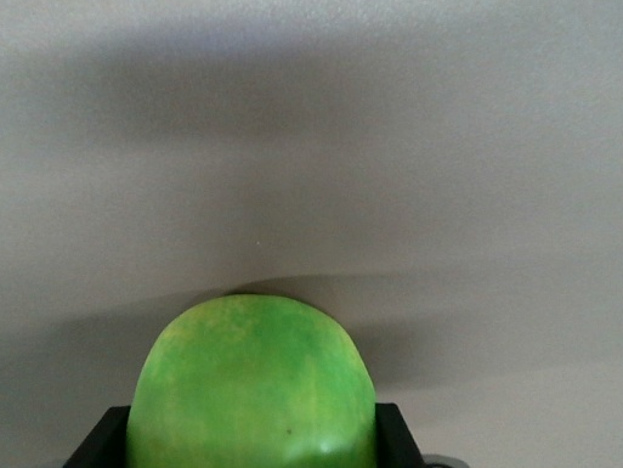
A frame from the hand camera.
Q: Going by depth from the camera, is the round bright green apple at (250, 419) the nearer one relative to the point at (582, 189)? (yes/no)
A: yes
